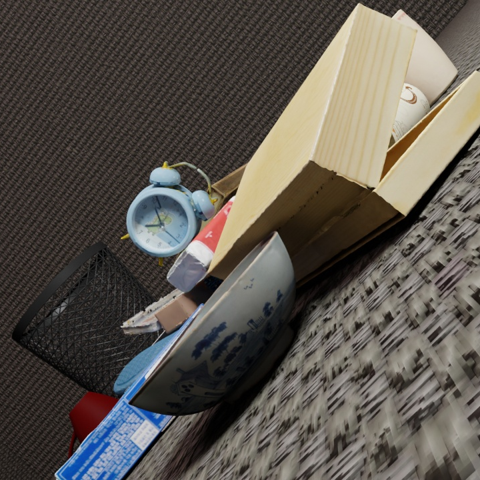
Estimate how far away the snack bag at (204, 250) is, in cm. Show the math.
Edge pixels: (235, 197), (167, 279)
Physical size ~ 12.7 cm
Size in the image = sqrt((235 - 167)**2 + (279 - 197)**2) = 107 px
Focal length ~ 610 px
Depth = focal length * physical size / size in the image = 610 * 12.7 / 107 = 72.4 cm
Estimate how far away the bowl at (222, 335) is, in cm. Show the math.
Edge pixels: (279, 235), (143, 409)
Physical size ~ 14.9 cm
Size in the image = sqrt((279 - 143)**2 + (409 - 235)**2) = 221 px
Depth = focal length * physical size / size in the image = 610 * 14.9 / 221 = 41.1 cm
